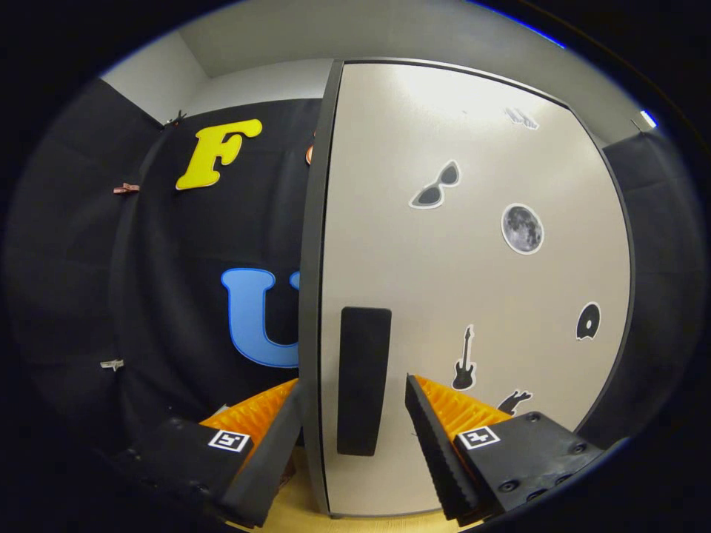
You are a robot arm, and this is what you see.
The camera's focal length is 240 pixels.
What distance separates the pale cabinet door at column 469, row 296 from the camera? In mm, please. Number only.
186
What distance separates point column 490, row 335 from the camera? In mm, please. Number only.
183
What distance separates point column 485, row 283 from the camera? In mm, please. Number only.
188
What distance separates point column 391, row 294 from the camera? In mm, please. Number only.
185
